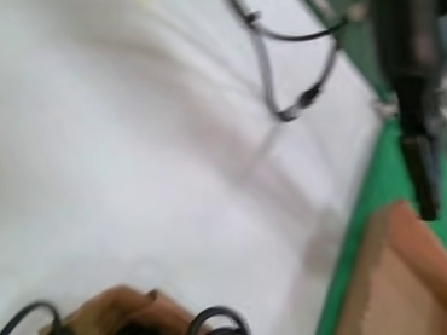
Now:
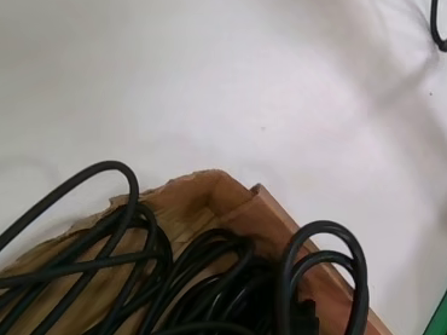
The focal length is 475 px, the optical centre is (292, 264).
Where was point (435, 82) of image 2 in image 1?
[280, 148]
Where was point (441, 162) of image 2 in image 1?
[296, 215]
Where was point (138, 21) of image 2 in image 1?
[20, 162]
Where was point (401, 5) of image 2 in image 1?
[241, 88]
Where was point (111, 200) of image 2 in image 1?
[40, 331]
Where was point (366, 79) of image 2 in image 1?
[223, 160]
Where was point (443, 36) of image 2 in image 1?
[281, 108]
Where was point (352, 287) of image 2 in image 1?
out of view
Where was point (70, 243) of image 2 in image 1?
out of view
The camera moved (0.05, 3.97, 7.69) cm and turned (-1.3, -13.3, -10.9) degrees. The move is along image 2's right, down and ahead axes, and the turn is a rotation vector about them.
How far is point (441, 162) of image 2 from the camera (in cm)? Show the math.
Same point in image 1: (296, 215)
Lens distortion: small
With the camera's turn undone = (296, 215) rotated by (1.3, 13.3, 10.9) degrees = (419, 215)
Parallax in y = 215 - 162 = 53 px
Pixels from centre = 215 - 264 = -49 px
Depth = (focal length * move down - pixels from centre * move ahead) / parallax = (475 * 3.97 - (-49) * 7.69) / 53 = (1885.75 - (-376.81)) / 53 = 2262.56 / 53 = 42.7 cm
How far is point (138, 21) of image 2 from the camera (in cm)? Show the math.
Same point in image 1: (20, 162)
Lens distortion: small
With the camera's turn undone = (20, 162) rotated by (1.3, 13.3, 10.9) degrees = (172, 125)
Parallax in y = 125 - 21 = 104 px
Pixels from centre = 125 - 264 = -139 px
Depth = (focal length * move down - pixels from centre * move ahead) / parallax = (475 * 3.97 - (-139) * 7.69) / 104 = (1885.75 - (-1068.91)) / 104 = 2954.66 / 104 = 28.4 cm
